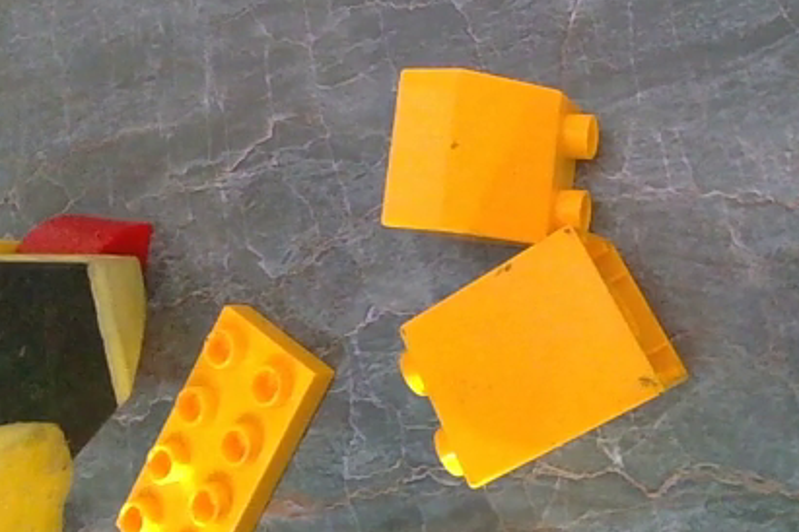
Could the gripper sweep through the whole right half of the photo and hit the yellow lego @ [255, 387]? No
Would pulling the yellow lego @ [255, 387] toward the yellow brick @ [549, 346] mean dragging it to the right in the image? Yes
